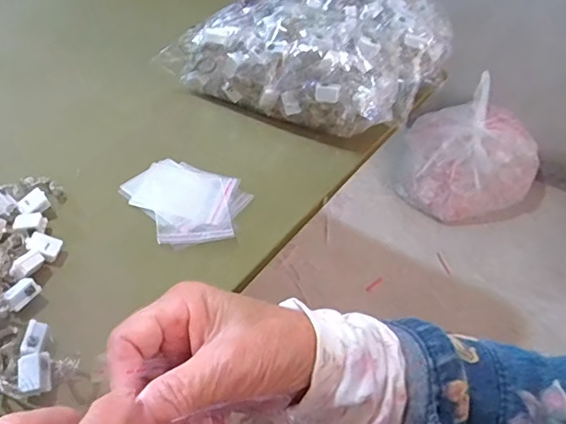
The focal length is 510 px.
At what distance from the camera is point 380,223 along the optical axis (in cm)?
121.9

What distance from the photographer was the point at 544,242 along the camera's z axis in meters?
1.222

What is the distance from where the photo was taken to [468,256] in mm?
1184

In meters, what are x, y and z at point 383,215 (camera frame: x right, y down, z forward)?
(0.220, 0.009, 1.236)

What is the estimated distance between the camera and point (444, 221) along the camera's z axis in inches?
49.14

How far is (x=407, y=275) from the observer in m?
1.135

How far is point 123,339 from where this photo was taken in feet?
0.716

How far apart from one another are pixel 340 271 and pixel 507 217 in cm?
41.3

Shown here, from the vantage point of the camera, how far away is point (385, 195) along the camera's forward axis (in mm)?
1273

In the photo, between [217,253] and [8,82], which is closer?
[217,253]

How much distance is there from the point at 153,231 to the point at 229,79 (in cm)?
22.7

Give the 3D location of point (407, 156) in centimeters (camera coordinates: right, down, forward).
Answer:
(28.2, -13.2, 128.4)

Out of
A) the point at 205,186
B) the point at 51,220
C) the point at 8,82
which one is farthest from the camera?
the point at 8,82

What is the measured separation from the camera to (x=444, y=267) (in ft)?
3.810

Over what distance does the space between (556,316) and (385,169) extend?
18.17 inches

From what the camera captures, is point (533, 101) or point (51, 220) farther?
point (533, 101)

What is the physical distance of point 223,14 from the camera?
0.603 meters

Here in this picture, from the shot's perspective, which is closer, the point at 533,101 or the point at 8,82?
the point at 8,82

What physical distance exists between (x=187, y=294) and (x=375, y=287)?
36.32 inches

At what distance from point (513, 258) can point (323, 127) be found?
0.772 meters

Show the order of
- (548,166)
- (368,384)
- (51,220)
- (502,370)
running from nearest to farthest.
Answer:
(368,384) < (502,370) < (51,220) < (548,166)

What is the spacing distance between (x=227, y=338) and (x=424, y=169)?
1.083 metres

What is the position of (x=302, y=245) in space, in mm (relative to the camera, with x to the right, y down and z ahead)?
(35, 74, 1146)
